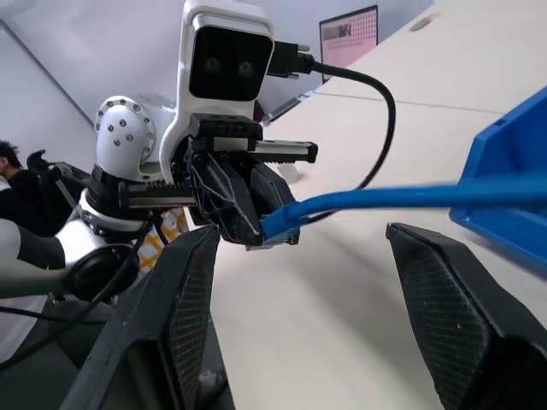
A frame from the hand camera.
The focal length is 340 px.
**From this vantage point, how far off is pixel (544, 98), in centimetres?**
23.6 centimetres

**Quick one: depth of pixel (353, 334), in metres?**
0.259 metres

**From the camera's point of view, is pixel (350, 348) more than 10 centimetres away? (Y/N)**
Y

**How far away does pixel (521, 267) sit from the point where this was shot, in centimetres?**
23.3 centimetres

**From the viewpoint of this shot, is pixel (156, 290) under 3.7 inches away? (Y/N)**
Y

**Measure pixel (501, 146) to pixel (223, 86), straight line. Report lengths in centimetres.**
20.2 centimetres

